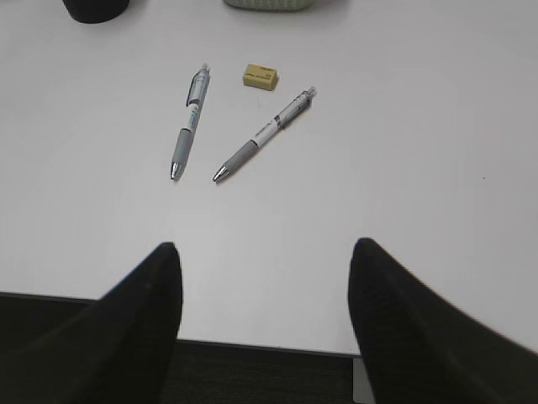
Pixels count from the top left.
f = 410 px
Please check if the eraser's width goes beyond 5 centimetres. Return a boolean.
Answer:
False
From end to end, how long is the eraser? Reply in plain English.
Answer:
Estimated 3.5 centimetres.
